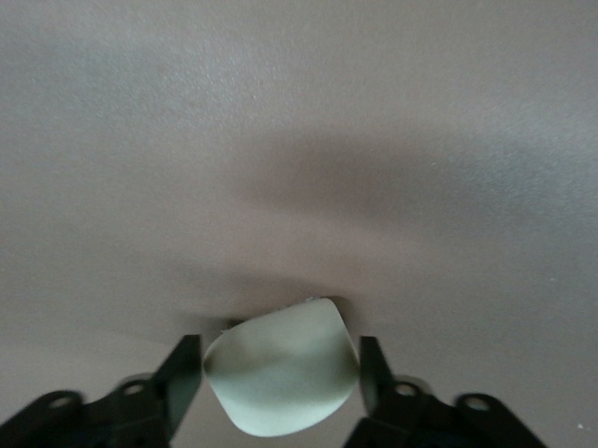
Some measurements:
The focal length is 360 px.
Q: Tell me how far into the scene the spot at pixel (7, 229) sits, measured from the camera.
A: Looks like 16.0 centimetres.
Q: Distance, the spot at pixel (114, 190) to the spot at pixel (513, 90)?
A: 16.5 centimetres
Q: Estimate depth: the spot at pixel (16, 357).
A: Looks like 17.8 centimetres.
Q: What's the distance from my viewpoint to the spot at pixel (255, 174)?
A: Roughly 14.9 centimetres.
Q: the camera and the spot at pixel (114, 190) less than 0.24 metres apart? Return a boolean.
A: true
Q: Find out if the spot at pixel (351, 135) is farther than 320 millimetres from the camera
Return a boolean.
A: false
